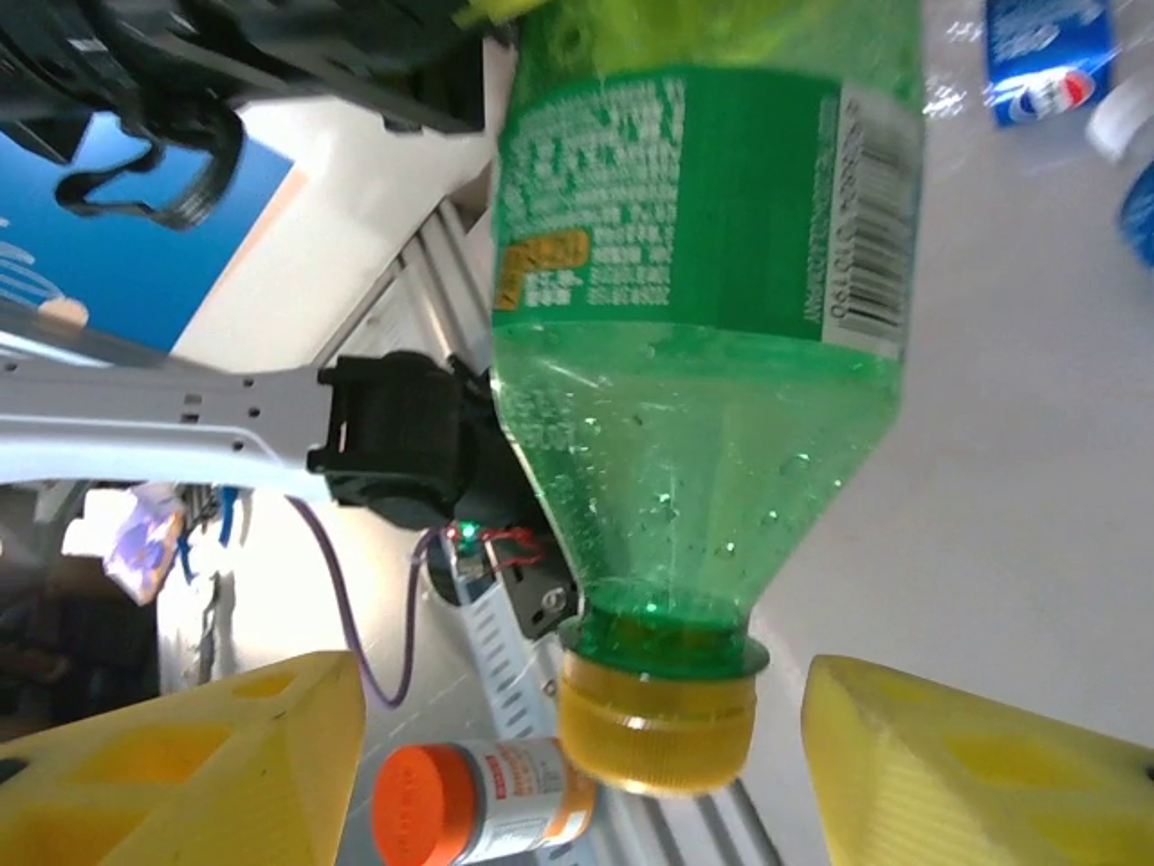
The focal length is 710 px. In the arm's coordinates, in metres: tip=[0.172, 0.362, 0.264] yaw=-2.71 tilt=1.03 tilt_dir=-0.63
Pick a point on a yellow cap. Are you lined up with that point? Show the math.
Yellow cap: pixel (657, 726)
Going straight down, the gripper lands at: (597, 687)
Error right in the image ≈ 0.007 m
Error up in the image ≈ -0.006 m
Image right, in the arm's axes = (cos(yaw), sin(yaw)) = (cos(-2.71), sin(-2.71)) = (-0.908, -0.418)
Image up, in the arm's axes = (-sin(yaw), cos(yaw)) = (0.418, -0.908)
Move = error right · image right + error up · image up = 0.007 · (-0.908, -0.418) + (-0.006) · (0.418, -0.908) = (-0.009, 0.003) m
New position = tip + move = (0.172, 0.362) + (-0.009, 0.003) = (0.163, 0.365) m
Length of the move = √((-0.009)² + 0.003²) = 0.009 m
Lined up (within 0.02 m)? 0.009 < 0.02, so yes
